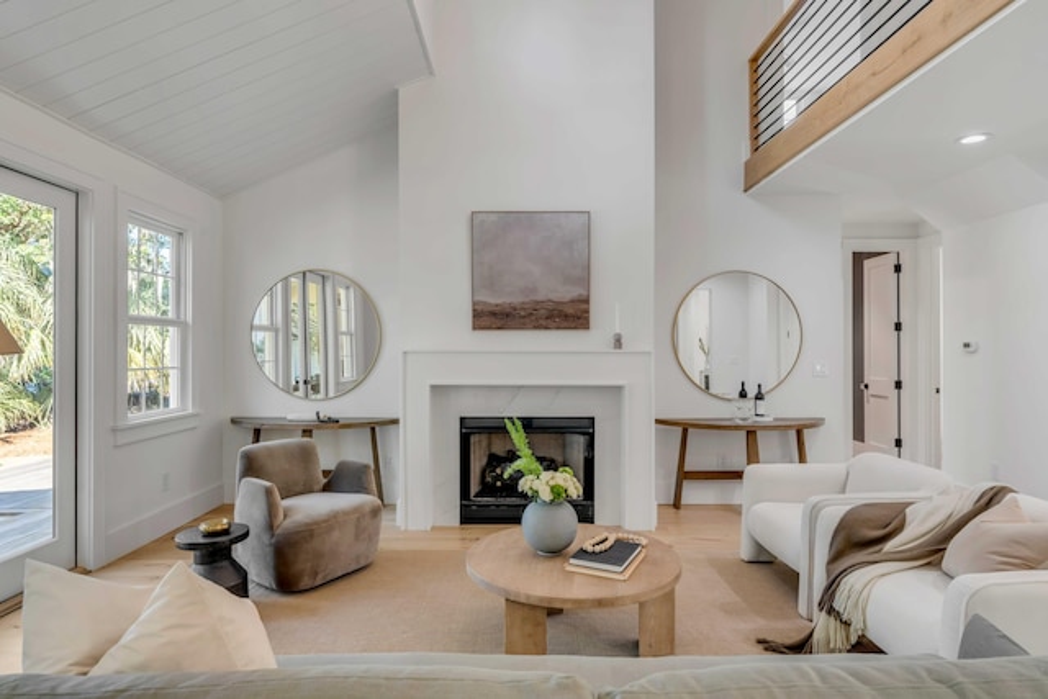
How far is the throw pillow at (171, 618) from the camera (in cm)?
101.2
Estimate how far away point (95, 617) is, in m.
1.03
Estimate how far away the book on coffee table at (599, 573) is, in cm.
224.8
